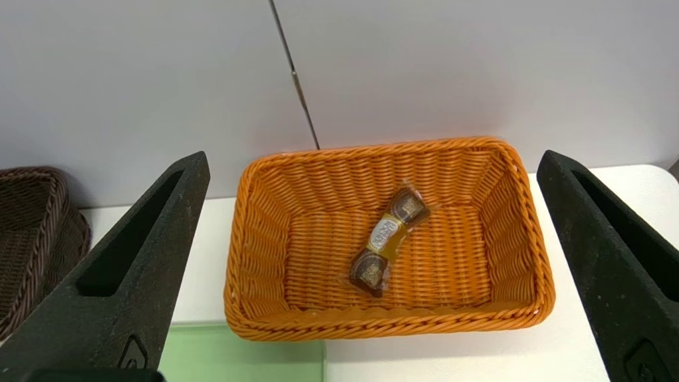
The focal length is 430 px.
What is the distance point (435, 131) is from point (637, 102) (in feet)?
0.650

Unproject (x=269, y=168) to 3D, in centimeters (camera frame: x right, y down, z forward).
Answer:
(-7.8, -2.5, 47.6)

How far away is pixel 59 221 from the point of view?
46.7 cm

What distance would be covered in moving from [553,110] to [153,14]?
0.378 metres

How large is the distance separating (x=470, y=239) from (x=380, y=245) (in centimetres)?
10.8

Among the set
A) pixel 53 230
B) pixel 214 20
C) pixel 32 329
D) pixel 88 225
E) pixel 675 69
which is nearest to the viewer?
pixel 32 329

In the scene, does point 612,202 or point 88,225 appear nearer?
point 612,202

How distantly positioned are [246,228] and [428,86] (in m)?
0.228

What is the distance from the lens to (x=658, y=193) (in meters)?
0.495

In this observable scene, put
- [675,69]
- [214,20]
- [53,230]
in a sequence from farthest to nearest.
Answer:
[53,230], [675,69], [214,20]

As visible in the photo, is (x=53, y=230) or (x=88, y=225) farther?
(x=88, y=225)

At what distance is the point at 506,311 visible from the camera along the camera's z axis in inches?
14.47

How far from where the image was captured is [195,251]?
0.533m

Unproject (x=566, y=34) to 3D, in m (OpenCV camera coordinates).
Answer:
(0.187, -0.129, 0.353)

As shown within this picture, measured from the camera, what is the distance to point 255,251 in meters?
0.453

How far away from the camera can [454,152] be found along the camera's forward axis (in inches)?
17.93

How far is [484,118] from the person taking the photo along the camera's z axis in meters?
0.438

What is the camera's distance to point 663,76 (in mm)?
396

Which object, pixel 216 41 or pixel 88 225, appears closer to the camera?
pixel 216 41

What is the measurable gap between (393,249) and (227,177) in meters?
0.219

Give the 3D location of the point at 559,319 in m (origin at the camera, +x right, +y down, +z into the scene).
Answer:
(0.223, 0.130, 0.440)

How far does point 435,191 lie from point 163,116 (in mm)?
304

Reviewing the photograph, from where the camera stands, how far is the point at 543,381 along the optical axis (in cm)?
41.3
